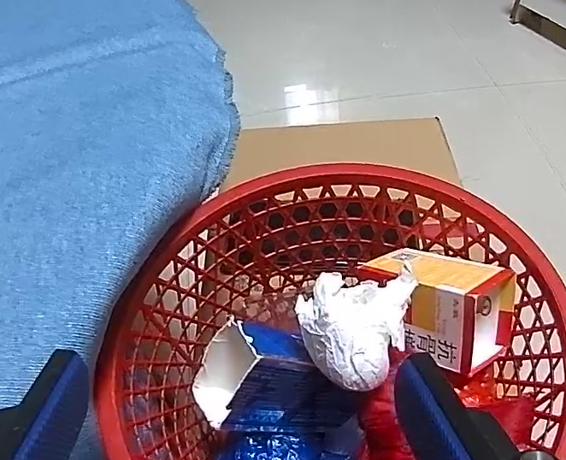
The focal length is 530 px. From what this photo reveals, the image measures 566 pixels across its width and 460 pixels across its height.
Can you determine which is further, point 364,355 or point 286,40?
point 286,40

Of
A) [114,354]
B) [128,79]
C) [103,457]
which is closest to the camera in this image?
[103,457]

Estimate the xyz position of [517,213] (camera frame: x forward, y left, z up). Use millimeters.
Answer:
(995, -477, 31)

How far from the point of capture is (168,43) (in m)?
0.35

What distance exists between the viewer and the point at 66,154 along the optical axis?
274 mm

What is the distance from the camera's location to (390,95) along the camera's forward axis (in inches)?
50.18

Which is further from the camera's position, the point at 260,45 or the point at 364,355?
the point at 260,45

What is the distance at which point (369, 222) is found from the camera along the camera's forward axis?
32.7 centimetres

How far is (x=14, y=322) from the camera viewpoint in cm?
20.4

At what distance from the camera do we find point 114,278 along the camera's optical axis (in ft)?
0.73

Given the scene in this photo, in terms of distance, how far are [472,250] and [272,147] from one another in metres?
0.26

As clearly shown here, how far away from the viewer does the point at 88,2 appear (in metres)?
0.42

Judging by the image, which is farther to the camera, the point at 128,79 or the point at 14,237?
the point at 128,79

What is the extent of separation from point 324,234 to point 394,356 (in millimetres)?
104

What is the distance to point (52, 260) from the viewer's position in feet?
0.74

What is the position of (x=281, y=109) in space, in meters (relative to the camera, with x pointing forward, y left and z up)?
(1.276, 0.001, 0.295)

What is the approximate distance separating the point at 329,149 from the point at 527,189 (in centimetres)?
70.5

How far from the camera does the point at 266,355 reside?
0.26 metres

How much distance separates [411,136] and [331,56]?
979 mm

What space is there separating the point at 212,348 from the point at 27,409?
21.5 cm

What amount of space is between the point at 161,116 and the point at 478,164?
0.95 meters

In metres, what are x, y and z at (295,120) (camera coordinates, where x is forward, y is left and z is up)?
(1.242, -0.031, 0.259)

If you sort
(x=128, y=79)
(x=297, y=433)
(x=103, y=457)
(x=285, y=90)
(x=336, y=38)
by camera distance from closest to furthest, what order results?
1. (x=103, y=457)
2. (x=297, y=433)
3. (x=128, y=79)
4. (x=285, y=90)
5. (x=336, y=38)
